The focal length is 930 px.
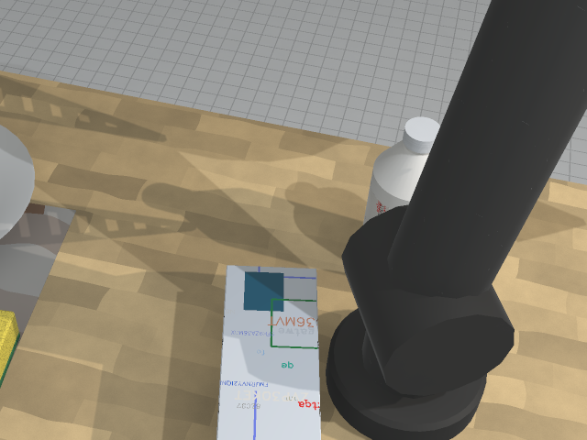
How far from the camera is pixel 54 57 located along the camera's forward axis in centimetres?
228.8

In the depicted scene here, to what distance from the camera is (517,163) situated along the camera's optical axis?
55.7 cm

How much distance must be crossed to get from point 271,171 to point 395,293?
319 mm

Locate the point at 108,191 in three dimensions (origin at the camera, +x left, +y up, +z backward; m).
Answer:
(0.183, 0.029, -0.916)

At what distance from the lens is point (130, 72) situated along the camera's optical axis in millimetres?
2265

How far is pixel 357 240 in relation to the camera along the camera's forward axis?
70.7 cm

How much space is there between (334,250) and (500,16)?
402 mm

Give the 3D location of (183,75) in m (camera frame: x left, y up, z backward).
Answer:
(0.267, 0.353, -2.270)

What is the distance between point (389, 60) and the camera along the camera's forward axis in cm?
235.8

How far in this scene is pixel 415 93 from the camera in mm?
2277

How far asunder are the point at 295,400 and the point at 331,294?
0.575ft

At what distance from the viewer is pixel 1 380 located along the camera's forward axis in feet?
2.484

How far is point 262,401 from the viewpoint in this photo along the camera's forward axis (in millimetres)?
684

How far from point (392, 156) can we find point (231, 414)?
10.02 inches

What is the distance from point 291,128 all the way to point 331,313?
246 millimetres

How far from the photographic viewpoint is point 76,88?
3.339ft

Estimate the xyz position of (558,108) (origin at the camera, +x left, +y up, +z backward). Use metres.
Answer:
(-0.148, 0.062, -0.528)

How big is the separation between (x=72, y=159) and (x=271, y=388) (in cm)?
37.5
